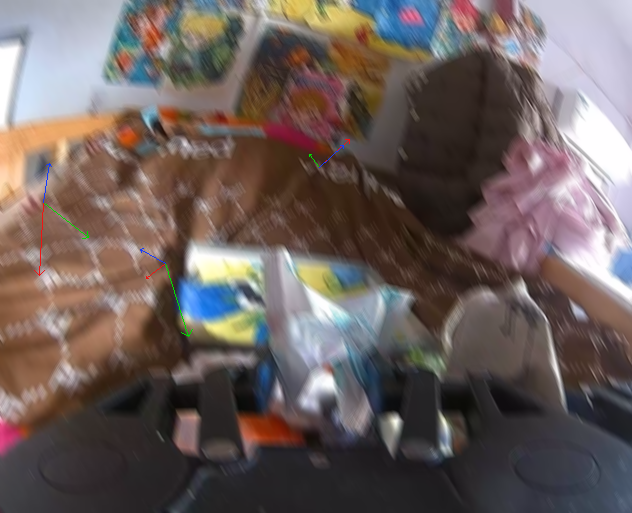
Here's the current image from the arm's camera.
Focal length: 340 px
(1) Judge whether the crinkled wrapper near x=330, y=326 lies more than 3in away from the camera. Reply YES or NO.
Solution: YES
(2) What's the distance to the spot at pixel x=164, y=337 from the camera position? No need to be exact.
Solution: 14in
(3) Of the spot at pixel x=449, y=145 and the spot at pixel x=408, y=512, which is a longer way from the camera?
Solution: The spot at pixel x=449, y=145
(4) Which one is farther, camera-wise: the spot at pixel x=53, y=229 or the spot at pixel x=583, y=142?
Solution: The spot at pixel x=583, y=142
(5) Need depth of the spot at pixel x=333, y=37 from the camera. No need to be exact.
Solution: 44in
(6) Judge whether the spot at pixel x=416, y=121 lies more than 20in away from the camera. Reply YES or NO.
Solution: YES
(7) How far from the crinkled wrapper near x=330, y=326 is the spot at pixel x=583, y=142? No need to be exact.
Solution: 76in
